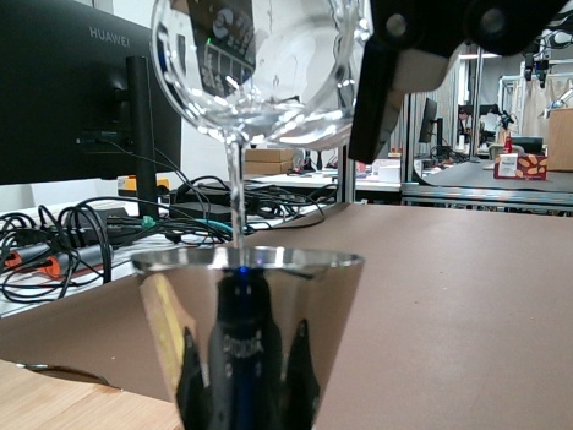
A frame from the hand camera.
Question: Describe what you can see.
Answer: Clear liquid pours from a tilted glass vessel into a shiny metal cup above a brown work surface, with a black monitor, tangled cables and a cluttered lab in the background.

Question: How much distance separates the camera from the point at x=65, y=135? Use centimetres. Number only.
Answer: 86.6

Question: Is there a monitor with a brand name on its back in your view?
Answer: Yes, a black monitor on the left has HUAWEI on its back.

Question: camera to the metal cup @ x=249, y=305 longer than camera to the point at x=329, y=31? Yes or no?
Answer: no

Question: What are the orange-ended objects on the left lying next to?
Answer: A tangle of black cables.

